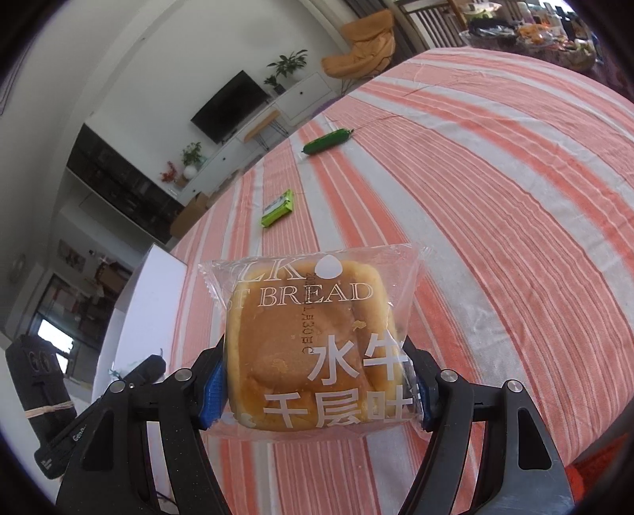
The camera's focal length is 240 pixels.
depth at the surface at (242, 76): 209 centimeters.
additional distance the surface at (389, 146) beyond the surface at (411, 392): 21 centimeters.
depth reading for the surface at (439, 305): 15 centimeters.
the surface at (348, 81) camera range: 186 centimeters.
dist the surface at (411, 392) to the surface at (439, 305): 9 centimeters.
the surface at (426, 345) distance to camera: 14 centimeters.
depth of the surface at (366, 201): 25 centimeters.
the surface at (242, 76) / the surface at (366, 201) distance: 287 centimeters.
